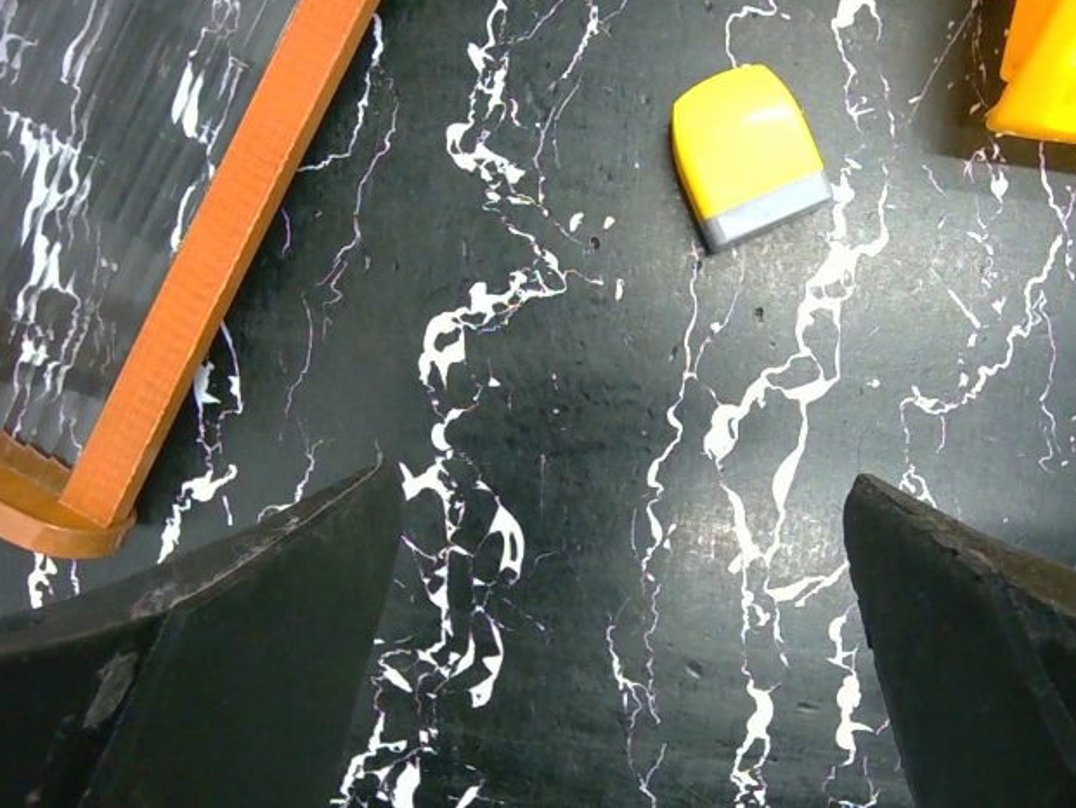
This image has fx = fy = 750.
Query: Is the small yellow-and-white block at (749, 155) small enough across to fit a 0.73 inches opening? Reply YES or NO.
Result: NO
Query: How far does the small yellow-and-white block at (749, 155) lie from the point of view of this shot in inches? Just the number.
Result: 9.6
